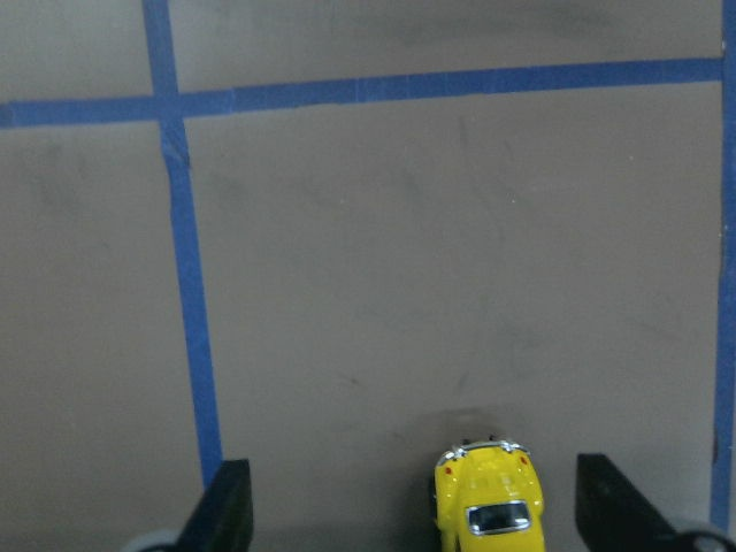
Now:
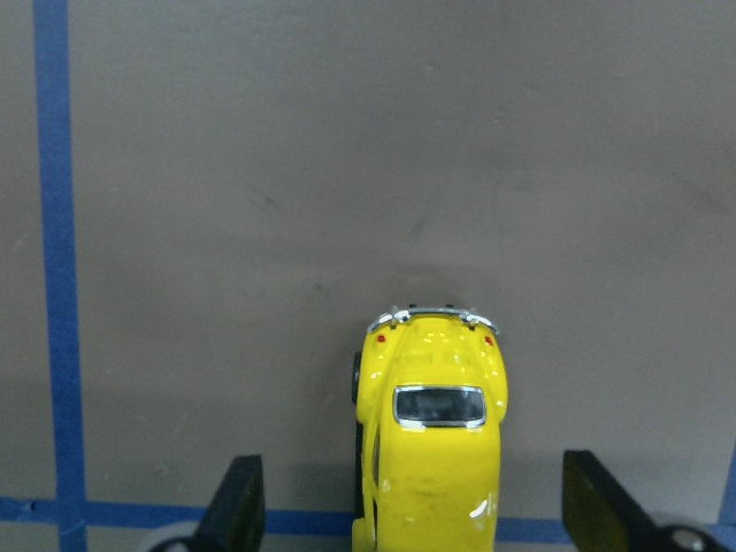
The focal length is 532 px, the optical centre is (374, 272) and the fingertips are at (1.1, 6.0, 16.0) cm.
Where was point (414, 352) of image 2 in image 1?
[474, 479]
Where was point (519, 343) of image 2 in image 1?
[543, 455]
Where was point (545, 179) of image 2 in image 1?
[545, 338]
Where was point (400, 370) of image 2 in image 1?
[466, 494]
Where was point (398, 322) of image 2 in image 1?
[458, 457]
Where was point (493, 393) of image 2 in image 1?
[532, 497]
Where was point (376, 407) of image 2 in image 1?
[453, 521]
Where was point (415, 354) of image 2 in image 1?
[475, 480]
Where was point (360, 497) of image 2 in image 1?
out of view
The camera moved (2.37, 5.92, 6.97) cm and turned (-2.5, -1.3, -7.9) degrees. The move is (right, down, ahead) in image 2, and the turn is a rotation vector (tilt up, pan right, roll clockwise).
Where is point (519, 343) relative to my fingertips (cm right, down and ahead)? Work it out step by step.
Same point in image 1: (543, 455)
Lens distortion: small
Corrected for the turn = (543, 455) rotated by (2.5, 1.3, 7.9) degrees = (529, 453)
Shift in y = 453 - 343 = 110 px
Pixels from centre = 453 - 272 = 181 px
Depth = (focal length * move down - pixels from centre * move ahead) / shift = (532 * 5.92 - 181 * 6.97) / 110 = (3149.44 - 1261.57) / 110 = 1887.87 / 110 = 17.2 cm
Right of the camera = (x - centre x) * depth / focal length = (519 - 374) * 17.2 / 532 = 4.7 cm
Down from the camera = (y - centre y) * depth / focal length = (343 - 272) * 17.2 / 532 = 2.3 cm
From the fingertips = (right, down, depth) - fingertips = (4.7, 2.3, 17.2) - (1.1, 6.0, 16.0) = (3.6, -3.7, 1.2) cm
Between the fingers? no
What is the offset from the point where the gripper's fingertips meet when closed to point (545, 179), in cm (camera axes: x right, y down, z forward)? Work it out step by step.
Same point in image 1: (545, 338)
Lens distortion: small
Corrected for the turn = (545, 338) rotated by (2.5, 1.3, 7.9) degrees = (548, 339)
Shift in y = 339 - 179 = 160 px
Pixels from centre = 339 - 272 = 67 px
Depth = (focal length * move down - pixels from centre * move ahead) / shift = (532 * 5.92 - 67 * 6.97) / 160 = (3149.44 - 466.99) / 160 = 2682.45 / 160 = 16.8 cm
Right of the camera = (x - centre x) * depth / focal length = (545 - 374) * 16.8 / 532 = 5.4 cm
Down from the camera = (y - centre y) * depth / focal length = (179 - 272) * 16.8 / 532 = -2.9 cm
From the fingertips = (right, down, depth) - fingertips = (5.4, -2.9, 16.8) - (1.1, 6.0, 16.0) = (4.3, -8.9, 0.8) cm
Between the fingers? no
